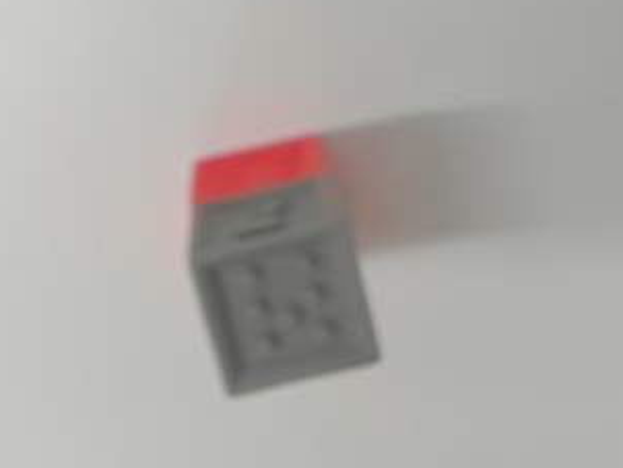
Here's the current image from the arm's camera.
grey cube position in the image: 289,295
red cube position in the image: 256,168
